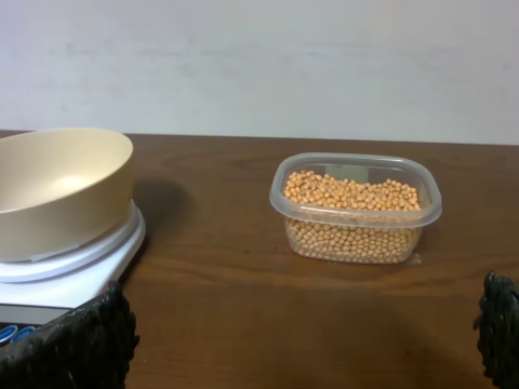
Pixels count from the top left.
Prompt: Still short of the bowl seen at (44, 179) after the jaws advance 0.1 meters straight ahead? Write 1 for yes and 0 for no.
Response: 1

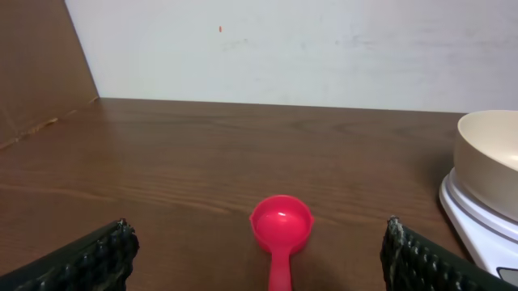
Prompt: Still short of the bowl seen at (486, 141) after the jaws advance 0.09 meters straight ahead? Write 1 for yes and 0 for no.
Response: 1

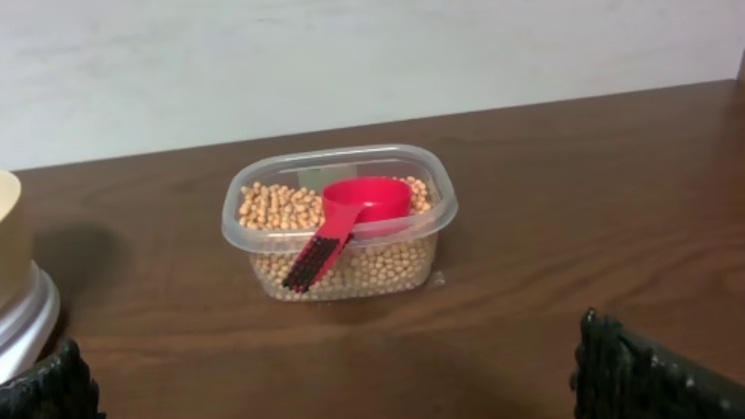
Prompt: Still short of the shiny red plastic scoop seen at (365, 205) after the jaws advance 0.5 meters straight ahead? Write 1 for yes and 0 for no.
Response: 0

